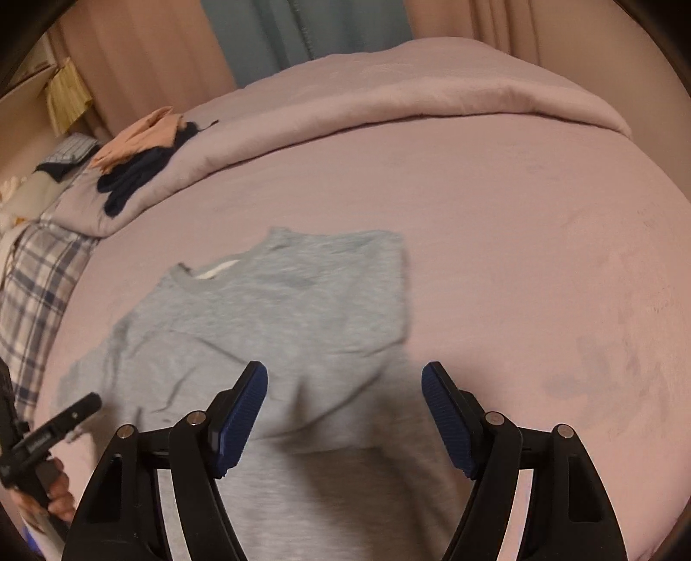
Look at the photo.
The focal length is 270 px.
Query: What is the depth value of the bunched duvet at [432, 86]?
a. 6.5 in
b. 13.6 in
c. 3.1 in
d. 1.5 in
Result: b. 13.6 in
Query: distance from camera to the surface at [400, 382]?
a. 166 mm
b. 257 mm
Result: a. 166 mm
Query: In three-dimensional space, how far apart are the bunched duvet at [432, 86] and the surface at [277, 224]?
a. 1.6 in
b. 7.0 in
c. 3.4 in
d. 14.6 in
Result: d. 14.6 in
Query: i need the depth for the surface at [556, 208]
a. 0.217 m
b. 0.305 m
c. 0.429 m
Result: a. 0.217 m
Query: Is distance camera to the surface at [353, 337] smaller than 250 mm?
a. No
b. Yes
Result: b. Yes
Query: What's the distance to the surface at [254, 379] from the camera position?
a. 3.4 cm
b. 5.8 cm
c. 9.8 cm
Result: c. 9.8 cm
